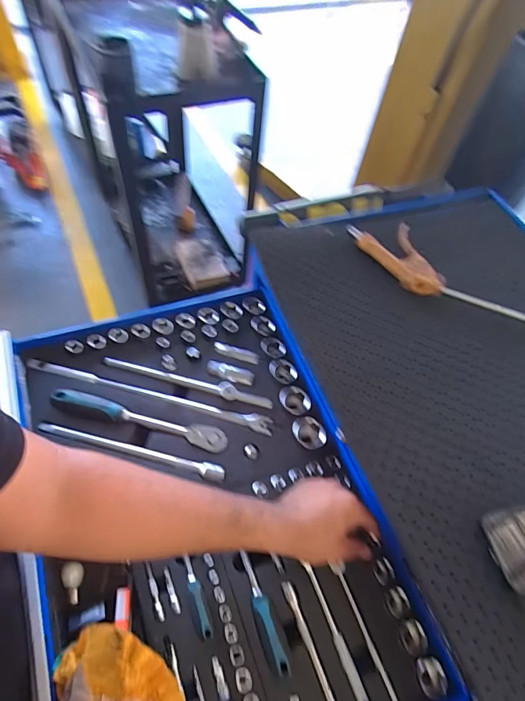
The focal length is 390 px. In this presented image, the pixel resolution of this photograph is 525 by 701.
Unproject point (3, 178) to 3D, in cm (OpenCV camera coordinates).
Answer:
(-148.0, -95.4, 231.4)

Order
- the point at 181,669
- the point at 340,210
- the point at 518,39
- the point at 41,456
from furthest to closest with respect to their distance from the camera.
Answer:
the point at 518,39 → the point at 340,210 → the point at 181,669 → the point at 41,456

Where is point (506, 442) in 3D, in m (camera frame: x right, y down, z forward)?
(0.296, 0.116, 0.477)

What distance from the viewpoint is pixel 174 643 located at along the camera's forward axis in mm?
388

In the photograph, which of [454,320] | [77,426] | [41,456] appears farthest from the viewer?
[454,320]

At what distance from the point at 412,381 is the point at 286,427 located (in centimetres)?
17.7

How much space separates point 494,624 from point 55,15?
1.835 meters

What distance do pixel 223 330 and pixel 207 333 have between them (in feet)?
0.085

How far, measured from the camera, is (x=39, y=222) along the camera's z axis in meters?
2.045

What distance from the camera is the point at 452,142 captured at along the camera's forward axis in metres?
1.332

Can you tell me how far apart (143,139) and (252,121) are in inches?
24.25

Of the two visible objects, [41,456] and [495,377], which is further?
[495,377]

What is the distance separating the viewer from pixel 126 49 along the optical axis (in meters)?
1.160

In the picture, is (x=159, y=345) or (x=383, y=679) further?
(x=159, y=345)

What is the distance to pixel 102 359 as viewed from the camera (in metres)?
0.568

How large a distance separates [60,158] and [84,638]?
2.604m

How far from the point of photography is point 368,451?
45.0 cm

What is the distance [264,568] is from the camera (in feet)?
1.431

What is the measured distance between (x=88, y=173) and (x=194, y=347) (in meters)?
2.151

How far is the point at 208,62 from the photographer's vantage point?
135.1cm

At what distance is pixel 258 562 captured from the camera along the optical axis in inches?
17.22

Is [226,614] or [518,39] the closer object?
[226,614]

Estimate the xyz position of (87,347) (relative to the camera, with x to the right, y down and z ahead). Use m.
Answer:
(-0.259, 0.000, 0.573)
